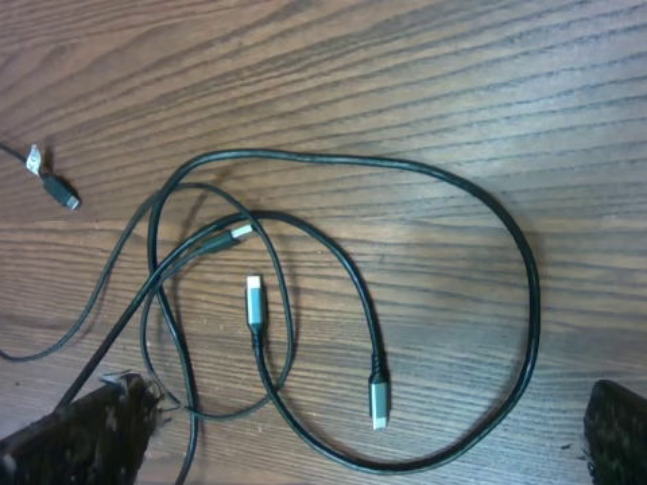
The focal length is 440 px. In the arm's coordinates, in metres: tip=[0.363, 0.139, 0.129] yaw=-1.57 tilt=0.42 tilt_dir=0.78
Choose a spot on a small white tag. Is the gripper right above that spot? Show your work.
Small white tag: pixel (34, 159)
Where the gripper would land: (457, 275)
Gap right in the image ≈ -0.286 m
Gap up in the image ≈ 0.062 m
Image right, in the arm's axes = (cos(yaw), sin(yaw)) = (cos(-1.57), sin(-1.57)) = (0.001, -1.000)
Image up, in the arm's axes = (-sin(yaw), cos(yaw)) = (1.000, 0.001)
Move = gap right · image right + gap up · image up = -0.286 · (0.001, -1.000) + 0.062 · (1.000, 0.001) = (0.062, 0.286) m
Target = tip + move = (0.363, 0.139) + (0.062, 0.286) = (0.425, 0.425) m
Distance to move = √(0.062² + 0.286²) = 0.293 m
Lined up (within 0.02 m)? 0.293 ≥ 0.02, so no
